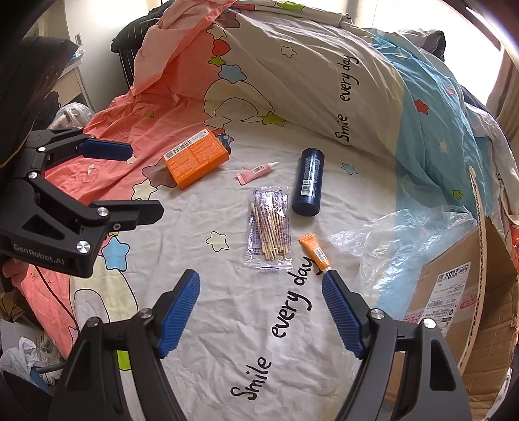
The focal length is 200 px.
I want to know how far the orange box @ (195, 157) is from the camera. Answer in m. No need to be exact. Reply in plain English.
Looking through the camera, the orange box @ (195, 157) is about 0.31 m away.
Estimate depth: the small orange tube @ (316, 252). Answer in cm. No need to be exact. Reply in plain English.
The small orange tube @ (316, 252) lies at roughly 26 cm from the camera.
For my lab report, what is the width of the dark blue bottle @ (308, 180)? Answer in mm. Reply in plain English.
The width of the dark blue bottle @ (308, 180) is 41 mm.
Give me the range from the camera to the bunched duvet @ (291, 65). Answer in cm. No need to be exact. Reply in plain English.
In camera coordinates, the bunched duvet @ (291, 65) has a depth of 31 cm.
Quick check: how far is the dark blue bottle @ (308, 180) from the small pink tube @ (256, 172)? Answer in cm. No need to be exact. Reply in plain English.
Measured in 3D, the distance from the dark blue bottle @ (308, 180) to the small pink tube @ (256, 172) is 9 cm.
